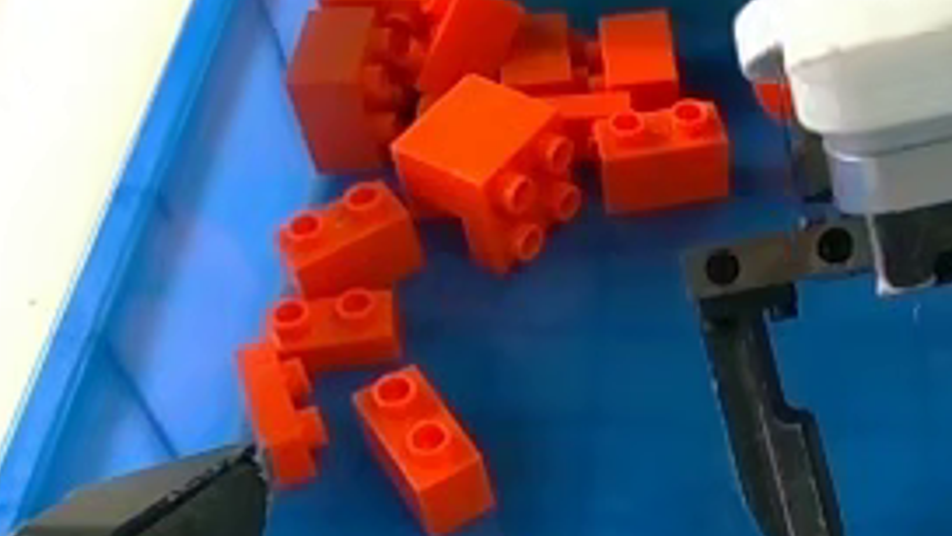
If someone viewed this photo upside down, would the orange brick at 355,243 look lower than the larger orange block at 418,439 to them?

yes

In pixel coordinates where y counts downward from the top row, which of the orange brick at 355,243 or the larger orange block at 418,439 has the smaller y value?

the orange brick

